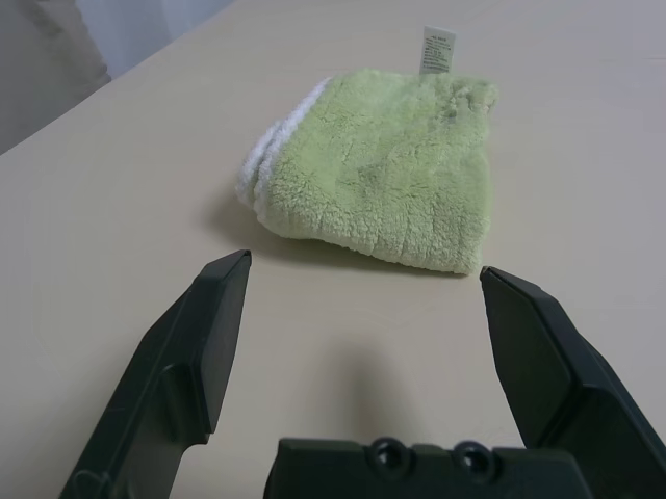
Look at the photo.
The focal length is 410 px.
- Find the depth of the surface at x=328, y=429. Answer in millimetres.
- 160 millimetres
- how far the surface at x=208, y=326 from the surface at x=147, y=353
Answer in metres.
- 0.013 metres
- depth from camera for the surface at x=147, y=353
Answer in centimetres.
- 7.9 centimetres
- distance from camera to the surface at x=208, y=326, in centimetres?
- 8.6 centimetres
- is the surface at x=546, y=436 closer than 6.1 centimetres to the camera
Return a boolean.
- false
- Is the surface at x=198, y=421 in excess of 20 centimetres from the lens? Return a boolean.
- false
